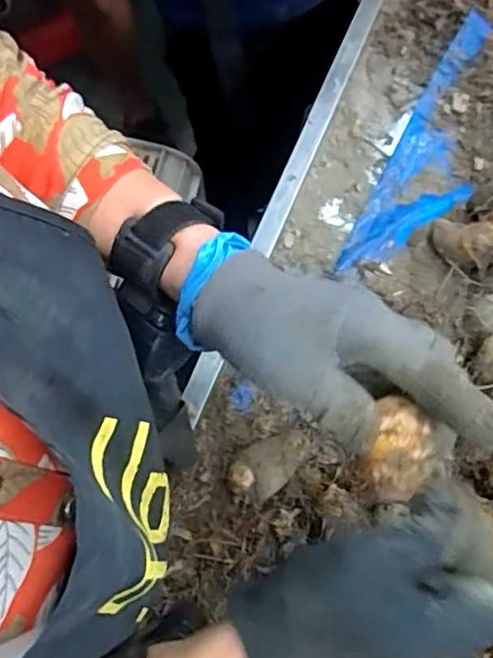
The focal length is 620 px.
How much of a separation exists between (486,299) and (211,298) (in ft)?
0.942

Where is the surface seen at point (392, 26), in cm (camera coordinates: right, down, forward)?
(14.5, -29.7, 64.4)

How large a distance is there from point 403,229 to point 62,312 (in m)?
0.385

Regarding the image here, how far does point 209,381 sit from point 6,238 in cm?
27.7

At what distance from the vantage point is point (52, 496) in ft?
0.802

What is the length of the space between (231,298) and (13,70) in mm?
176

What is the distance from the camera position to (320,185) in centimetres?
58.2

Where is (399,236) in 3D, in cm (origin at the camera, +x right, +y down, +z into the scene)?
(13.6, -7.9, 55.8)

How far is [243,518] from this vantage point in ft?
1.530

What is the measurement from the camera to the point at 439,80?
621 millimetres

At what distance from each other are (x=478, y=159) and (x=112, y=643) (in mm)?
514

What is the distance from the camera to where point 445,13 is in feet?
2.105

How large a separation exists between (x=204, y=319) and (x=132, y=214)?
74 mm

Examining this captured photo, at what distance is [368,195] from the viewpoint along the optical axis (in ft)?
1.900

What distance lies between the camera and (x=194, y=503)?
47.0cm

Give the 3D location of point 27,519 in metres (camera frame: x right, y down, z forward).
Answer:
(-0.084, 0.073, 0.232)

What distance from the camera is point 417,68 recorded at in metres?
0.629

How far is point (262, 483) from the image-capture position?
449 mm
